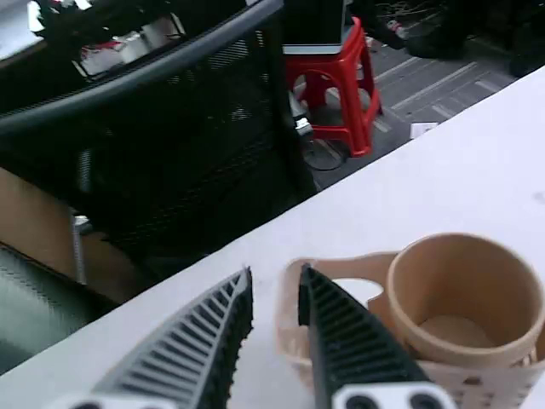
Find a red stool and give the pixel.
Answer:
(327, 86)

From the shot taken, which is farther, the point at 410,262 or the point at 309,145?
the point at 309,145

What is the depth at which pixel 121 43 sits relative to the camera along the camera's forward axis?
3.672ft

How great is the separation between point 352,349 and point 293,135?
69.6 cm

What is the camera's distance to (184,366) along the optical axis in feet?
0.290

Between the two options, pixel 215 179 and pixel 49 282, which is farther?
pixel 49 282

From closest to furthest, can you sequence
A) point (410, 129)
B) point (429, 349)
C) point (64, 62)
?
1. point (429, 349)
2. point (64, 62)
3. point (410, 129)

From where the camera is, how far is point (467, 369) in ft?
0.651

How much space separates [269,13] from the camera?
0.470m

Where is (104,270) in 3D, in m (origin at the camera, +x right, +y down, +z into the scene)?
(-0.580, 0.225, 1.330)

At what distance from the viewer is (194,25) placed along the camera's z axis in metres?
1.097

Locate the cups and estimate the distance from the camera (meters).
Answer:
(464,294), 0.265 meters

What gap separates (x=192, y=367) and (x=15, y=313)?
40.29 inches

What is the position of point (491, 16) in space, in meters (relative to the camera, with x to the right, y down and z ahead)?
(1.048, -0.901, 1.837)

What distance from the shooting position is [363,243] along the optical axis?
440 mm

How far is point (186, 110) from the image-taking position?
1.824 feet

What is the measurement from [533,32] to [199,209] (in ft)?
5.923

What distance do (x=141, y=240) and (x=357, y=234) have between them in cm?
47.7

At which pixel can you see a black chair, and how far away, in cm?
[170, 145], 60.3 cm

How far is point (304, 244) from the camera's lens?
0.458 metres
